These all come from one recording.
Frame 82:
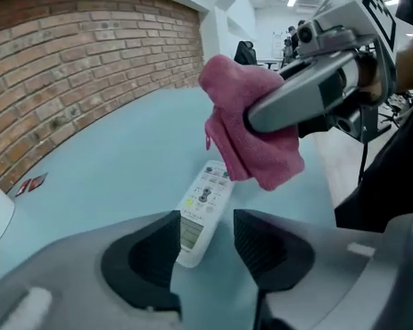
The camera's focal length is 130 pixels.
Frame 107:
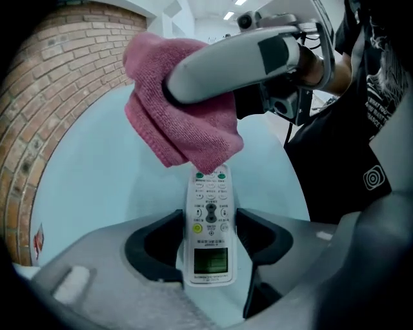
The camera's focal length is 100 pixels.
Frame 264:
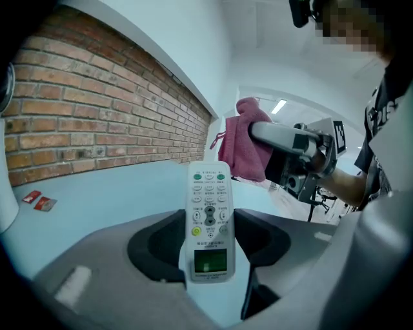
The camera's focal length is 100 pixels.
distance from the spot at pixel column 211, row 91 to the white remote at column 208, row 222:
126.4 cm.
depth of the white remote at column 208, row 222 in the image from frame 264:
8.1 cm.
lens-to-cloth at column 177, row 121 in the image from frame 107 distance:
6.6 cm.
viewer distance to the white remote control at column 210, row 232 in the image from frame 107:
6.1 cm.
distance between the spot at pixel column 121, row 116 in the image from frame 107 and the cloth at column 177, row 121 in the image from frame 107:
26.2 cm.
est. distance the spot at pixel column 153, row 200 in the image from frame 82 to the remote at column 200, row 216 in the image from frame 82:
7.5 cm.
